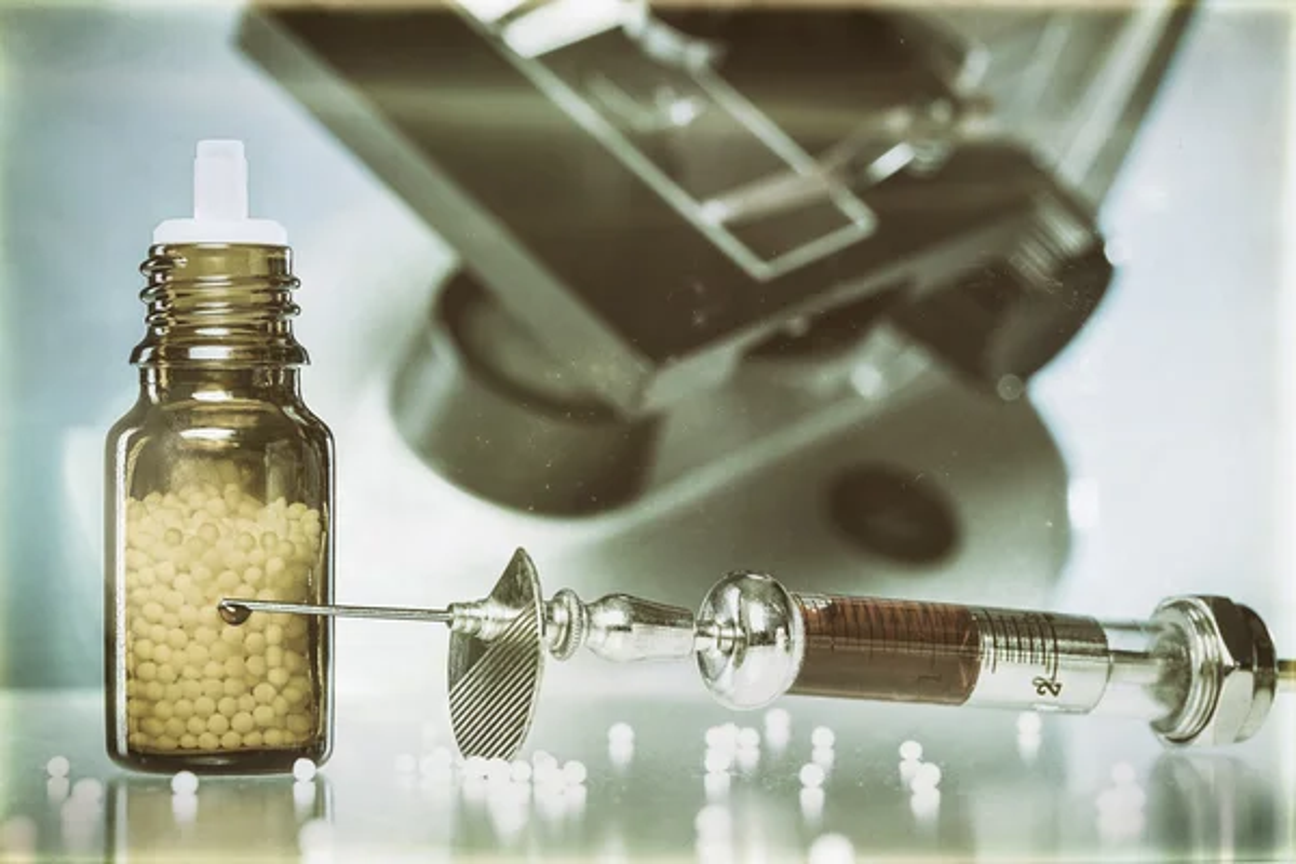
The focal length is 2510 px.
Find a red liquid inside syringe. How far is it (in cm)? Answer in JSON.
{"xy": [888, 651], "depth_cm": 28.8}
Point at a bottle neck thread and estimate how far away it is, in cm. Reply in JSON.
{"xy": [219, 307], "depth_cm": 27.9}
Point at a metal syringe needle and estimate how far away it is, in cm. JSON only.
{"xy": [247, 608], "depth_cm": 27.3}
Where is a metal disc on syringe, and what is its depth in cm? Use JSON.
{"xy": [497, 666], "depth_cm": 28.3}
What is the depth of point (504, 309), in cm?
34.7
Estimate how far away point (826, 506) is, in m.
0.355
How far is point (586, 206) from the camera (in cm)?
35.1
